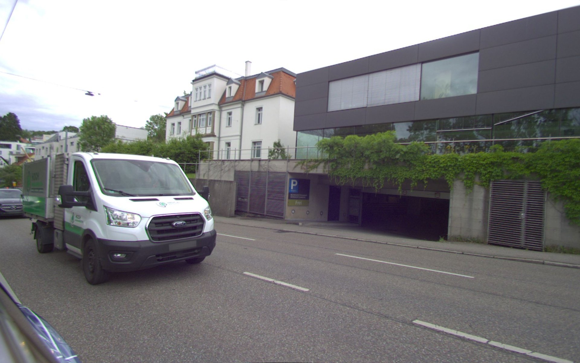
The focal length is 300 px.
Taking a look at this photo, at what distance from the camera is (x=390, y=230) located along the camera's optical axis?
59.7ft

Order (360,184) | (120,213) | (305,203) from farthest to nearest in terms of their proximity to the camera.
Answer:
(305,203) → (360,184) → (120,213)

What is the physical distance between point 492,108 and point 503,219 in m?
6.98

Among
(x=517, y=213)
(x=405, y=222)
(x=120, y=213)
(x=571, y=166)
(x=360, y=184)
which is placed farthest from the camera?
(x=405, y=222)

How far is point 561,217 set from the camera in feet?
30.1

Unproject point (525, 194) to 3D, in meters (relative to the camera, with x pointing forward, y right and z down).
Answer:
(11.52, 9.17, 0.50)

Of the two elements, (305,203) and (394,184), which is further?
(305,203)

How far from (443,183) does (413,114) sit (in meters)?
7.04

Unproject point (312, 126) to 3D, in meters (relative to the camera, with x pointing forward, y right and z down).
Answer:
(21.69, 1.95, -3.79)

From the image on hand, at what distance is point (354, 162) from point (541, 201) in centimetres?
668

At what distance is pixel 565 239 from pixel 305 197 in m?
11.4

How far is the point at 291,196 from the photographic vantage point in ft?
56.4

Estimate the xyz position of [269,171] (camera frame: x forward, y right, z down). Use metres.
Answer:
(17.49, -0.94, -0.53)

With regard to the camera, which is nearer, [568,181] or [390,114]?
[568,181]

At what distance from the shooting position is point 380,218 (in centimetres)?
2527

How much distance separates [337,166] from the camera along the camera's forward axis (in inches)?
569

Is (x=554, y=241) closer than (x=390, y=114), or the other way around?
(x=554, y=241)

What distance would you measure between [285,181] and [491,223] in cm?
974

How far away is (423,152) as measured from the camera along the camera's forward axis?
39.3ft

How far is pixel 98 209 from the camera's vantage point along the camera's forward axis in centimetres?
530

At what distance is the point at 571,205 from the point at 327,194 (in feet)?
37.7

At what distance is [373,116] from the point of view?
18.7 metres

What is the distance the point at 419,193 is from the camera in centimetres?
1546
